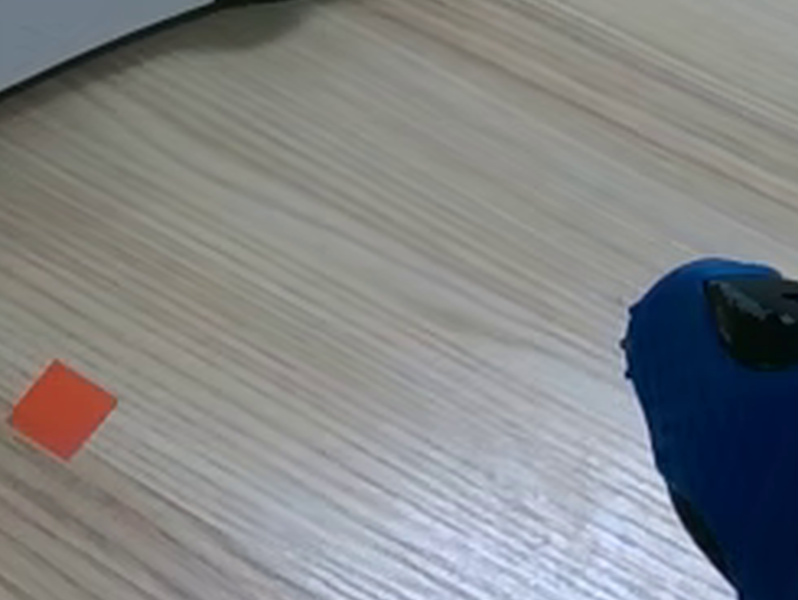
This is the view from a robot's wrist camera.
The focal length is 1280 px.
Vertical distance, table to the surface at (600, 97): 0.0 centimeters
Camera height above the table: 27.9 centimeters
